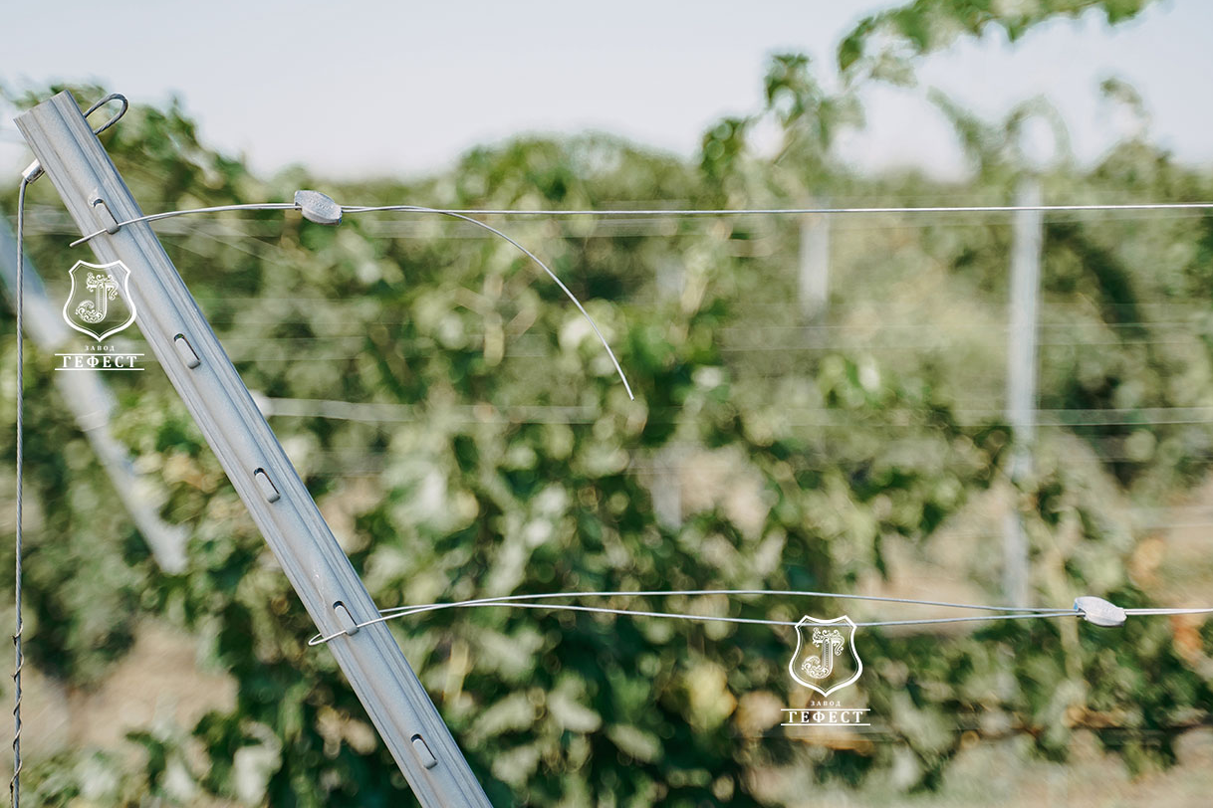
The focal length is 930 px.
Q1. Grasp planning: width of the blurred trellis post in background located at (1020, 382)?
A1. Around 0.06 m

